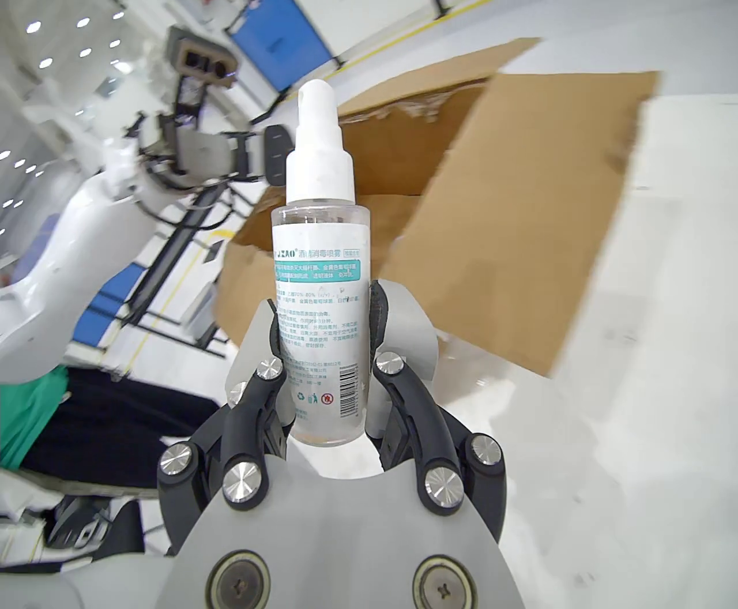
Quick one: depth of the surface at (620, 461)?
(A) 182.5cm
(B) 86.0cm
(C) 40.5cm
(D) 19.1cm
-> (D) 19.1cm
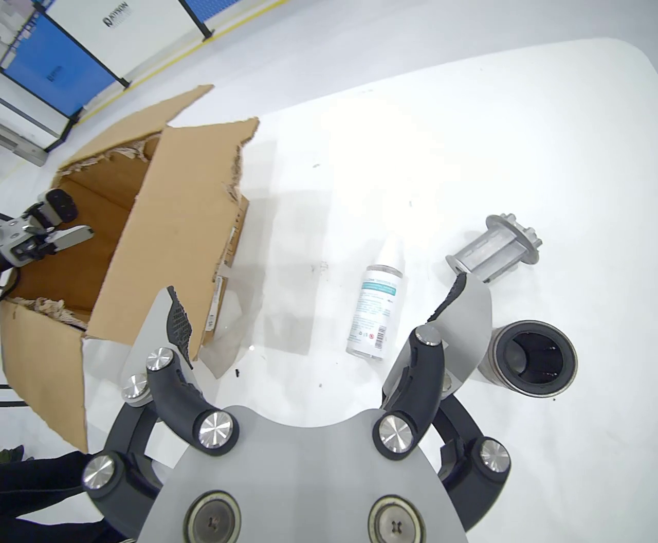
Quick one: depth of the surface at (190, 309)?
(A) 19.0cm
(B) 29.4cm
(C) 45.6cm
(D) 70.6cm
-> (A) 19.0cm
